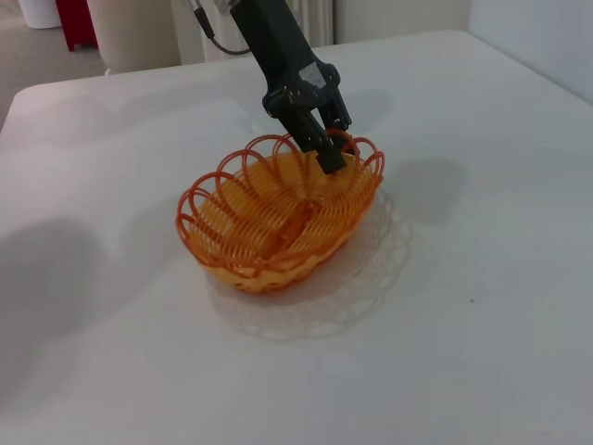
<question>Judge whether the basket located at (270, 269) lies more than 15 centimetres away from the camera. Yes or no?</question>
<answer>Yes</answer>
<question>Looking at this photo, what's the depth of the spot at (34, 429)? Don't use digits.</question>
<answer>Thirty centimetres</answer>
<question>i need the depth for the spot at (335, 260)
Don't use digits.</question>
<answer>Thirty-nine centimetres</answer>
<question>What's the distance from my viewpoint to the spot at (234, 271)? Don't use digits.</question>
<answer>Thirty-four centimetres</answer>
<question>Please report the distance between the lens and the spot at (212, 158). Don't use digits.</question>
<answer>Fifty-two centimetres</answer>
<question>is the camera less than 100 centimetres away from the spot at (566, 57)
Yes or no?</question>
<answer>Yes</answer>
